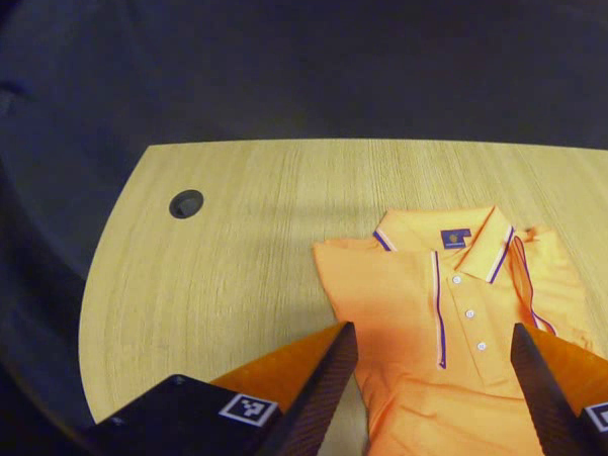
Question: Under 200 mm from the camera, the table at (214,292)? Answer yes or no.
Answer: no

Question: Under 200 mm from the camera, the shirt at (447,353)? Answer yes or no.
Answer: no

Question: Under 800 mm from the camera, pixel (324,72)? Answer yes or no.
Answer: yes

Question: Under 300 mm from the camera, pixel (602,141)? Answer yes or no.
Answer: no

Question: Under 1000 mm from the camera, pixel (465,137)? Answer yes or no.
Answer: yes

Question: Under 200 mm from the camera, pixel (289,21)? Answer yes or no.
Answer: no

